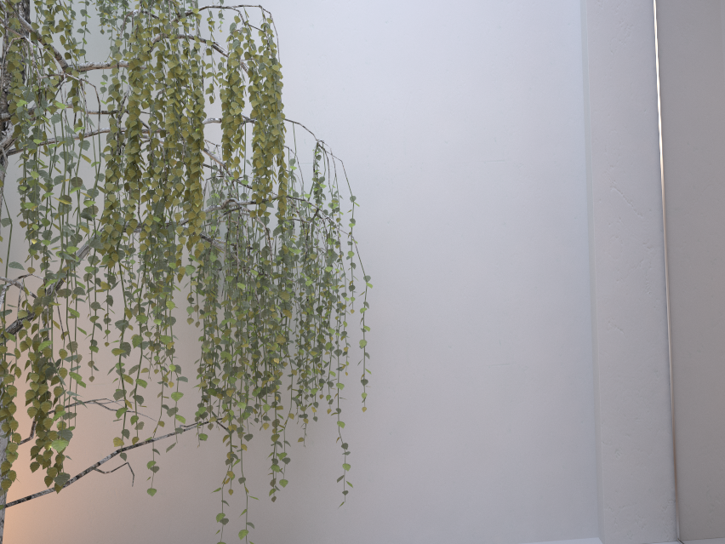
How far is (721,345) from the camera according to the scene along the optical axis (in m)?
1.99

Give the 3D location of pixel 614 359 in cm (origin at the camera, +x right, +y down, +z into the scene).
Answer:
(97, 34, 269)

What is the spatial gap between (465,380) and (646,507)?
0.91m

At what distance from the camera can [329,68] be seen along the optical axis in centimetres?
329

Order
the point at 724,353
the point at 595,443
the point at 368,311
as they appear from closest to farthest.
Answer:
the point at 724,353 < the point at 595,443 < the point at 368,311

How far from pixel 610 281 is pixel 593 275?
0.31 feet

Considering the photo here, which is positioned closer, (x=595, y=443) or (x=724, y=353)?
(x=724, y=353)

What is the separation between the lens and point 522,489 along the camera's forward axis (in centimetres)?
286

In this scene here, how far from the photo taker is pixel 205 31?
341 centimetres

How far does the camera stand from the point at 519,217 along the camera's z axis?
3044 millimetres

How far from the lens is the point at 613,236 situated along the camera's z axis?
2772 millimetres

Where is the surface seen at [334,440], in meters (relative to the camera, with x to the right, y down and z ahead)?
(-0.10, 0.68, 3.03)

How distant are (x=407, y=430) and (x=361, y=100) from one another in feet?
4.63

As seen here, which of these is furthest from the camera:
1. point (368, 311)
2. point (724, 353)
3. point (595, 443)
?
point (368, 311)

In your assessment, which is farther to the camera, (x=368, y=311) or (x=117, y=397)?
(x=368, y=311)

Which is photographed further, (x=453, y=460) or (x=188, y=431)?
(x=188, y=431)

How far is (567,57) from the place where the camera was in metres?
3.12

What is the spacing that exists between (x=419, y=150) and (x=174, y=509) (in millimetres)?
1725

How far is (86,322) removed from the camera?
3285 millimetres

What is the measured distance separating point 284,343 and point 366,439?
0.51 m

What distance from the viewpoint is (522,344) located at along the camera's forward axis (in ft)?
9.69

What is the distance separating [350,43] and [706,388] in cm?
212

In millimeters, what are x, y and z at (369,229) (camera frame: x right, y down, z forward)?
(31, -177, 3149)
